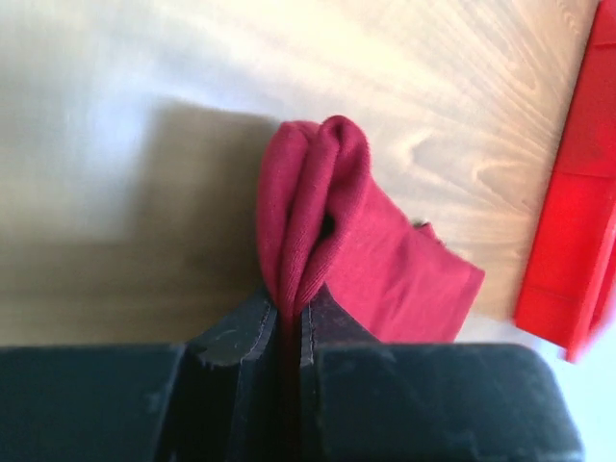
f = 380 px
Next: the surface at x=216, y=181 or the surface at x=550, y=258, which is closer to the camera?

surface at x=216, y=181

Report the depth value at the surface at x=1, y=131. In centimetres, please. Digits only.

10.1

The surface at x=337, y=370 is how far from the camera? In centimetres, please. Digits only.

3.3

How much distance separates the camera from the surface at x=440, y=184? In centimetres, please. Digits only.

27.4

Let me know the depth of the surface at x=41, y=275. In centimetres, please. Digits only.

11.5

